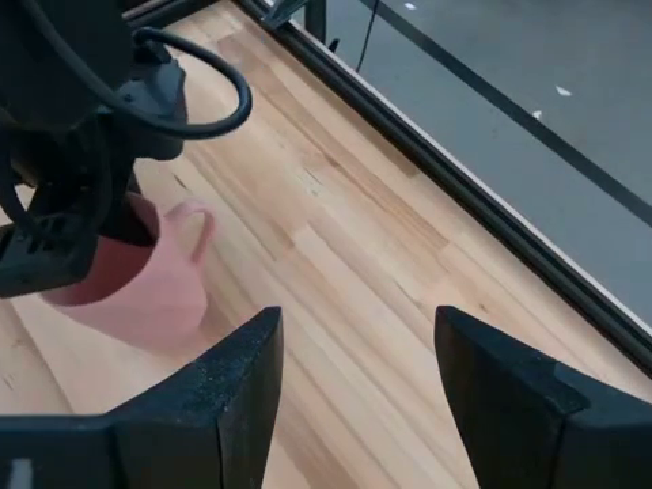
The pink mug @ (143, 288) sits 0.269 meters from the camera.
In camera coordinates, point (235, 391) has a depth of 0.065 meters.
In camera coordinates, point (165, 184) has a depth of 0.447 meters.
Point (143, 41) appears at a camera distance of 0.242 meters.
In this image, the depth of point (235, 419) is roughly 0.066 meters.
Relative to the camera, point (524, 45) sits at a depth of 1.822 meters.
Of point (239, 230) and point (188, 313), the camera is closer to point (188, 313).
